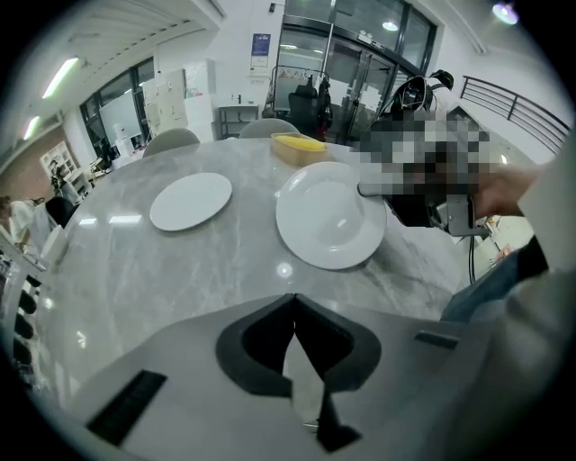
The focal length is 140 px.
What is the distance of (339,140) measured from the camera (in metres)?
3.074

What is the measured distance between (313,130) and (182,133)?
2153 mm

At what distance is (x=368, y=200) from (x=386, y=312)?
15.2 cm

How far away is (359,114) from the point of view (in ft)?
8.282

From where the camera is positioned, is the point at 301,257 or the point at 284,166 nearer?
the point at 301,257

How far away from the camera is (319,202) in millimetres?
198

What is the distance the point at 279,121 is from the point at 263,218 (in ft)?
1.900

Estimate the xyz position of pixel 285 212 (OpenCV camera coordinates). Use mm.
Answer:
(-10, -24, 201)

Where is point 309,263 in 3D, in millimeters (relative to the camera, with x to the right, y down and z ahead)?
(22, 44, 169)

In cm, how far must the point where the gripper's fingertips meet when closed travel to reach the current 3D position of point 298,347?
7.1

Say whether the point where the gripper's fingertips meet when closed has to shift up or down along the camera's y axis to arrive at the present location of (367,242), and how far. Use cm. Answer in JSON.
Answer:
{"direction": "up", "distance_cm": 3.5}

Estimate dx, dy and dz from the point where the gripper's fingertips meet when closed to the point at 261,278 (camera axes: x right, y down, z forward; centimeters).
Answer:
(-4.4, 0.4, 4.0)

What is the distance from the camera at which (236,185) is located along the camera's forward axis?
25.5 centimetres

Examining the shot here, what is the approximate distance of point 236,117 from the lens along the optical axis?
6.974 ft

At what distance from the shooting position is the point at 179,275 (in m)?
0.134

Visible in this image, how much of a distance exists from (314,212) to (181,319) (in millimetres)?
216

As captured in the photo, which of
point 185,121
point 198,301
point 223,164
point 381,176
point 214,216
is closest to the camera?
point 198,301

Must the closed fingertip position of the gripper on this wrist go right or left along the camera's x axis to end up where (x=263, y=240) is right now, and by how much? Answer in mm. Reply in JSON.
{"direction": "left", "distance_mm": 48}

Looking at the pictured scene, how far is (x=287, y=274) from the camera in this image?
15.8 centimetres

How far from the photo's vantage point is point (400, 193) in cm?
15.6

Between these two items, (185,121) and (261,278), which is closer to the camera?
(261,278)

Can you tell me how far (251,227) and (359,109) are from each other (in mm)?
4007

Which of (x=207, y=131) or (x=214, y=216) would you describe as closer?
(x=214, y=216)

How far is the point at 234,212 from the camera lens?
0.208 meters

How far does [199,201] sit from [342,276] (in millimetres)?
256

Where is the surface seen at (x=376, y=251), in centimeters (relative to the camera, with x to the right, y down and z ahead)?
(13.3, 3.6, 19.3)

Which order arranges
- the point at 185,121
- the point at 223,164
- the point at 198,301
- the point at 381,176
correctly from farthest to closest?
the point at 185,121
the point at 223,164
the point at 381,176
the point at 198,301
